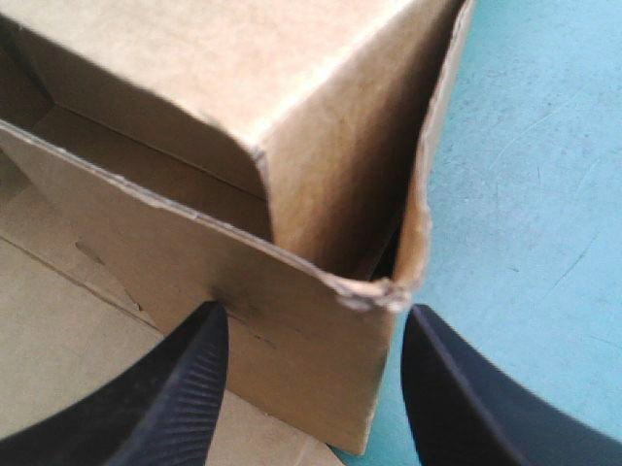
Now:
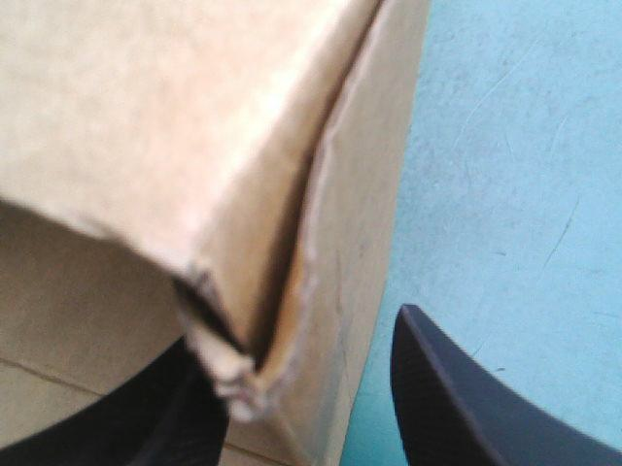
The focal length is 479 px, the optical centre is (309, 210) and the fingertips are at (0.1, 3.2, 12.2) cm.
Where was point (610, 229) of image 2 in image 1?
[620, 265]
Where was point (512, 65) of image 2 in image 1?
[556, 107]
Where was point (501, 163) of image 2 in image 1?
[529, 191]
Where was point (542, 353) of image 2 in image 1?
[536, 363]
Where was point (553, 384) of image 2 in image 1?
[542, 391]
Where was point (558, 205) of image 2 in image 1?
[576, 236]
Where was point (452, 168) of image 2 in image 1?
[483, 188]
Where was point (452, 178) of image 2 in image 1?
[481, 196]
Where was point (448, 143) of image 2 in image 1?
[484, 165]
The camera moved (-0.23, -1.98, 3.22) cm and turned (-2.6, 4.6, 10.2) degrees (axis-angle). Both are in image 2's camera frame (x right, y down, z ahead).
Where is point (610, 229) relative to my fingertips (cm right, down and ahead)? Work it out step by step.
Match in image 1: (620, 265)
Lens distortion: small
With the camera's turn undone = (620, 265) rotated by (2.6, -4.6, -10.2) degrees = (570, 191)
Disparity in x = 570 − 610 = -40 px
Pixels from centre = 570 − 309 = 261 px
Depth = (focal length × move right − pixels from centre × move ahead) / disparity = (479 × (-0.23) − 261 × 3.22) / (-40) = (-110.17 − 840.42) / (-40) = -950.59 / (-40) = 23.8 cm
Right of the camera ≈ 14.8 cm
Down from the camera ≈ 0.9 cm
Offset = (right, down, depth) − fingertips = (14.8, 0.9, 23.8) − (0.1, 3.2, 12.2) = (14.7, -2.3, 11.6) cm
Between the fingers? no
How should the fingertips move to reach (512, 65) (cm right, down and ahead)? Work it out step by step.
Match in image 1: (556, 107)
Lens distortion: small
With the camera's turn undone = (556, 107) rotated by (2.6, -4.6, -10.2) degrees = (489, 50)
Disparity in x = 489 − 512 = -23 px
Pixels from centre = 489 − 309 = 180 px
Depth = (focal length × move right − pixels from centre × move ahead) / disparity = (479 × (-0.23) − 180 × 3.22) / (-23) = (-110.17 − 579.6) / (-23) = -689.77 / (-23) = 30.0 cm
Right of the camera = (x − centre x) × depth / focal length = (512 − 309) × 30.0 / 479 = 12.7 cm
Down from the camera = (y − centre y) × depth / focal length = (65 − 210) × 30.0 / 479 = -9.1 cm
Offset = (right, down, depth) − fingertips = (12.7, -9.1, 30.0) − (0.1, 3.2, 12.2) = (12.6, -12.3, 17.8) cm
Between the fingers? no
